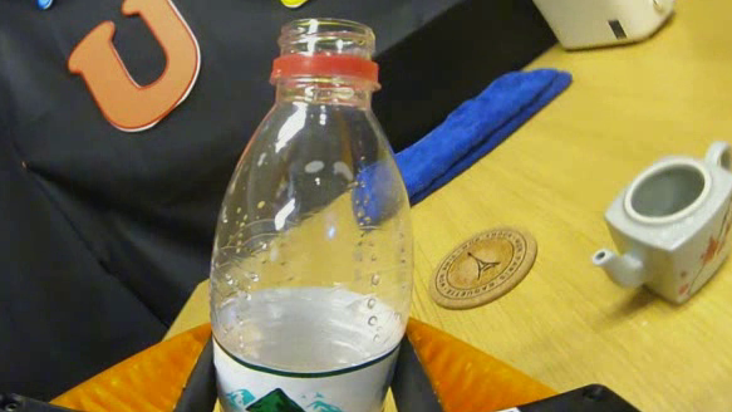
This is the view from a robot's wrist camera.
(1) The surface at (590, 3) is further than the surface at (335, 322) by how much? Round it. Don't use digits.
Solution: Thirty-three centimetres
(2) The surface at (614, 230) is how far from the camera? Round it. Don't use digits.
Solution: Sixteen centimetres
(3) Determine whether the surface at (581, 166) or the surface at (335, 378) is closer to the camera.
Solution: The surface at (335, 378)
